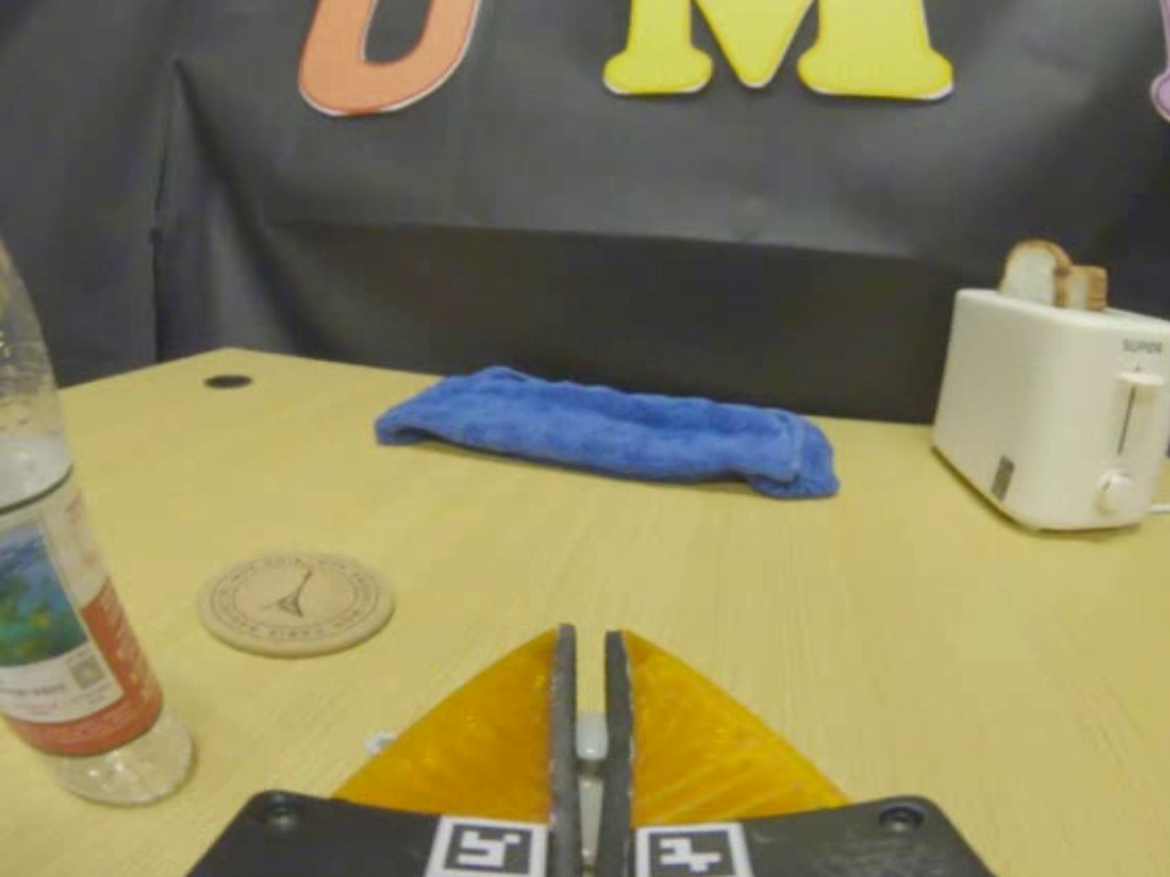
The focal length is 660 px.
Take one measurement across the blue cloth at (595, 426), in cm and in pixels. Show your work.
Physical size ~ 35.6 cm
Edges: (407, 400), (831, 459)
Size in the image = sqrt((831 - 407)**2 + (459 - 400)**2) = 428 px
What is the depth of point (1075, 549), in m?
0.33
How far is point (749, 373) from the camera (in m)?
0.64
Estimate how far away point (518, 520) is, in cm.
38.5
